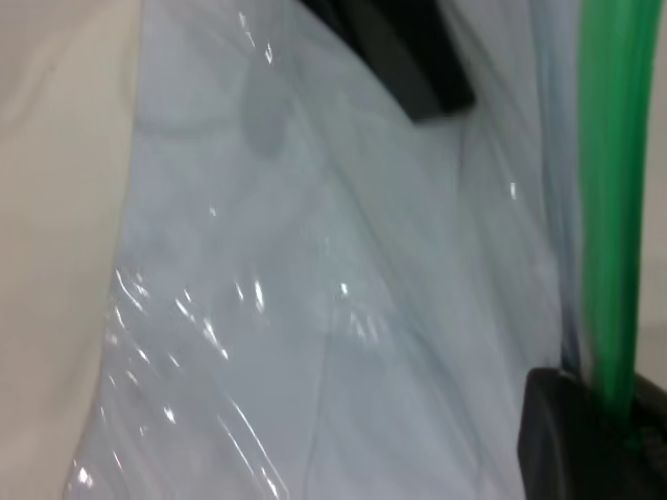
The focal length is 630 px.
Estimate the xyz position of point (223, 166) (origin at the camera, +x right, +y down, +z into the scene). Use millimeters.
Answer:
(-48, -37, 280)

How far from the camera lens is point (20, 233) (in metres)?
0.310

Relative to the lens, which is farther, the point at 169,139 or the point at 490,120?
the point at 169,139

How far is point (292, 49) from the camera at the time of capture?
279mm

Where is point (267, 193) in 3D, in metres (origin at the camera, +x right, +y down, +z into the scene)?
(-0.028, -0.024, 0.274)

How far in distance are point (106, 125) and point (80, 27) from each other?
0.056 m

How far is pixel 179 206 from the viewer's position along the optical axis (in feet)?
0.922

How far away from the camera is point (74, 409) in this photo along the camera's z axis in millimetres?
284

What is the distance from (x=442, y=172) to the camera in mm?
250

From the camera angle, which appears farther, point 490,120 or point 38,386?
point 38,386

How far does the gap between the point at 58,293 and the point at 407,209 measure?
0.167 metres

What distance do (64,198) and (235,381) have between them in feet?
0.408

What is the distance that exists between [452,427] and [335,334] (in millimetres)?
58

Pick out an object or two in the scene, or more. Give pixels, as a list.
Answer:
- green zipper (612,209)

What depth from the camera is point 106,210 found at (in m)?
0.294

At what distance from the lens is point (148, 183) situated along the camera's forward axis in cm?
28.9

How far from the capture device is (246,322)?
0.882 feet
